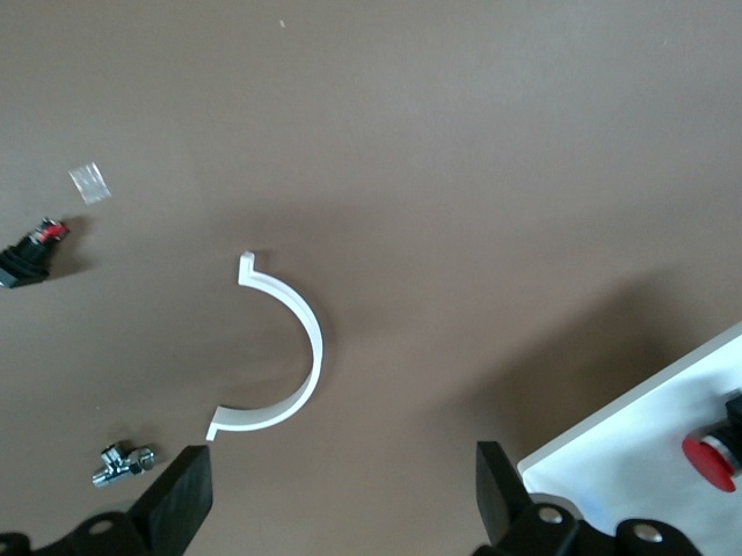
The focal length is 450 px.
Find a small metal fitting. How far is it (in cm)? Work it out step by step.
Position in the image: (122, 465)
Endpoints: (116, 444), (126, 474)
Span in the image = sqrt((126 - 116)**2 + (474 - 444)**2) = 32 px
Real span ~ 3.2 cm
Depth = focal length * real span / span in the image = 450 * 3.2 / 32 = 45.0 cm
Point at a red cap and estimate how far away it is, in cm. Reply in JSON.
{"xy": [710, 458], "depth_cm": 30.7}
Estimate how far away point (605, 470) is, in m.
0.323
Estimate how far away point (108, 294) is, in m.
0.421
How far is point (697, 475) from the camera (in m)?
0.332
